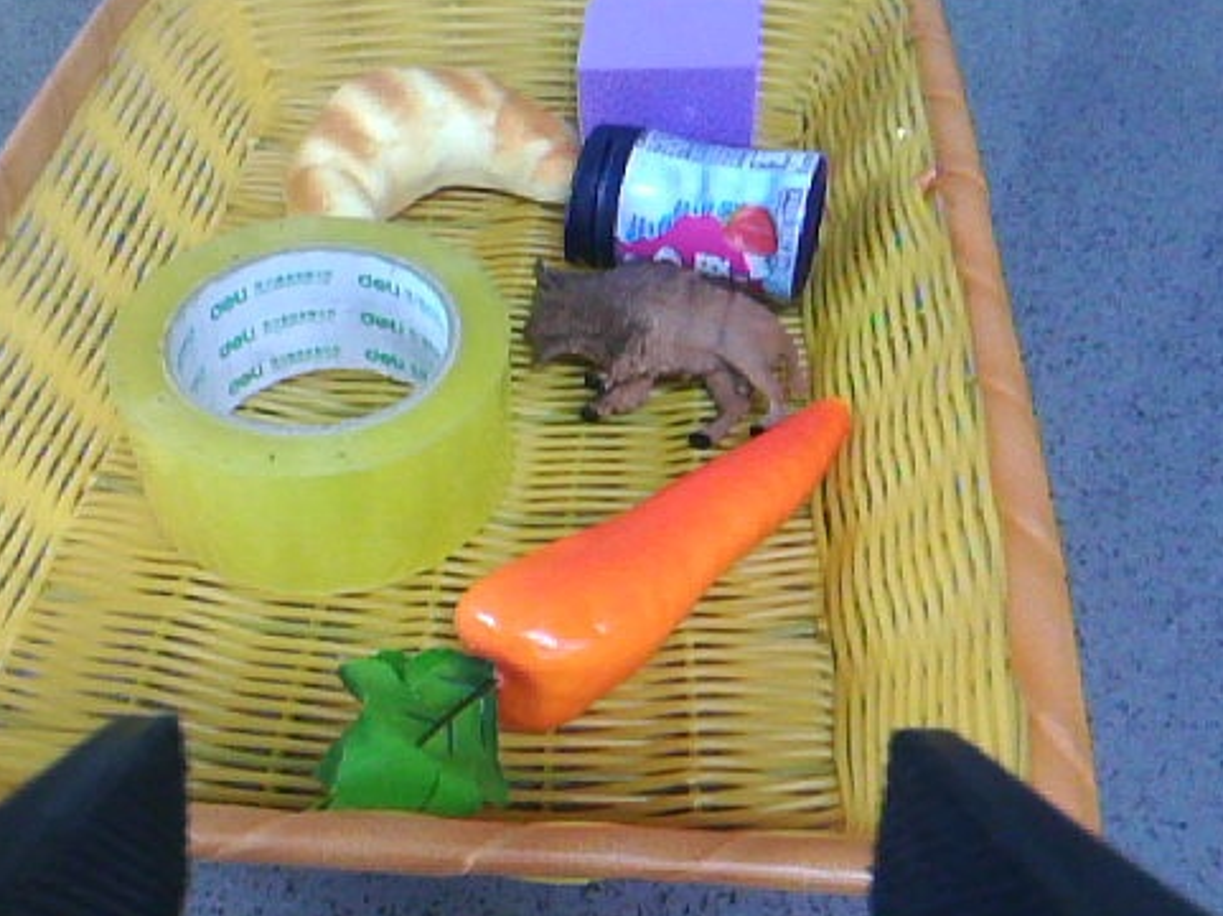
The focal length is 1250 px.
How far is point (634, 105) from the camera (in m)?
0.421
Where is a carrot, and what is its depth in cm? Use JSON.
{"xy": [649, 563], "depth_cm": 31.1}
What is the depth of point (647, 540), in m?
0.316
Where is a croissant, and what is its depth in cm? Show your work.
Pixel: (423, 136)
Edge pixels: (432, 69), (432, 194)
Size in the image = 194 - 69 = 125 px
Physical size: about 4.3 cm
Distance from the camera = focal length * physical size / size in the image = 1250 * 4.3 / 125 = 43.0 cm
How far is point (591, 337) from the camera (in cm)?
38.9
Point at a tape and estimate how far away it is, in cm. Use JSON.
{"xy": [314, 395], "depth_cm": 40.0}
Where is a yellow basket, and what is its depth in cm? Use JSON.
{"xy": [954, 410], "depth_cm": 32.0}
